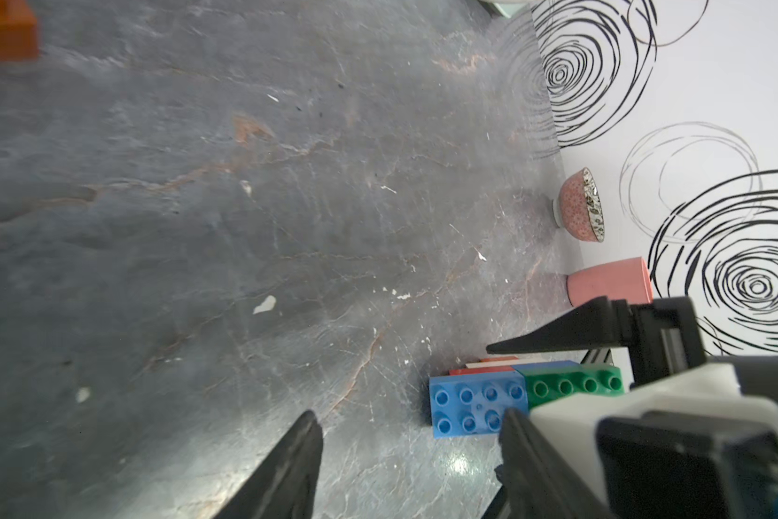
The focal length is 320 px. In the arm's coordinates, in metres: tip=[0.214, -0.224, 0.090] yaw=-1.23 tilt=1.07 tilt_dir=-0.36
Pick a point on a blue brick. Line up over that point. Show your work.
Blue brick: at (474, 407)
Where the gripper would land: (273, 390)
Gap right in the image ≈ 0.117 m
Gap up in the image ≈ -0.019 m
Image right, in the arm's axes = (cos(yaw), sin(yaw)) = (cos(-1.23), sin(-1.23)) = (0.334, -0.942)
Image up, in the arm's axes = (-sin(yaw), cos(yaw)) = (0.942, 0.334)
Move = gap right × image right + gap up × image up = 0.117 × (0.334, -0.942) + (-0.019) × (0.942, 0.334) = (0.021, -0.117) m
Target = tip + move = (0.214, -0.224) + (0.021, -0.117) = (0.235, -0.341) m
Length of the move = √(0.021² + (-0.117)²) = 0.119 m
Lined up before the move (within 0.02 m)? 0.119 ≥ 0.02, so no
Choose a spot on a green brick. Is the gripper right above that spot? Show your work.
Green brick: at (571, 382)
Where the gripper would land: (273, 390)
Gap right in the image ≈ 0.146 m
Gap up in the image ≈ -0.004 m
Image right, in the arm's axes = (cos(yaw), sin(yaw)) = (cos(-1.23), sin(-1.23)) = (0.334, -0.942)
Image up, in the arm's axes = (-sin(yaw), cos(yaw)) = (0.942, 0.334)
Move = gap right × image right + gap up × image up = 0.146 × (0.334, -0.942) + (-0.004) × (0.942, 0.334) = (0.045, -0.139) m
Target = tip + move = (0.214, -0.224) + (0.045, -0.139) = (0.259, -0.363) m
Length of the move = √(0.045² + (-0.139)²) = 0.146 m
Lined up (within 0.02 m)? 0.146 ≥ 0.02, so no
